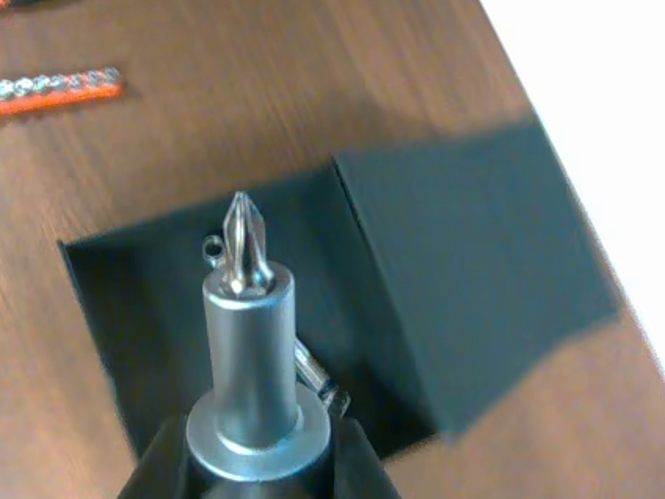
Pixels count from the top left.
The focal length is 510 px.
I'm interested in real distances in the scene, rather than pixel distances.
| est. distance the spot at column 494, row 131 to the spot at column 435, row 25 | 0.112 metres |
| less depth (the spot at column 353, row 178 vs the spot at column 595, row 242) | the spot at column 353, row 178 |
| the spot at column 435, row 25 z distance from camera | 0.489 metres |
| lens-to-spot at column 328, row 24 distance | 0.454 metres |
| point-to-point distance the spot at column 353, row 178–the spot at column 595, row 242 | 0.273 metres |
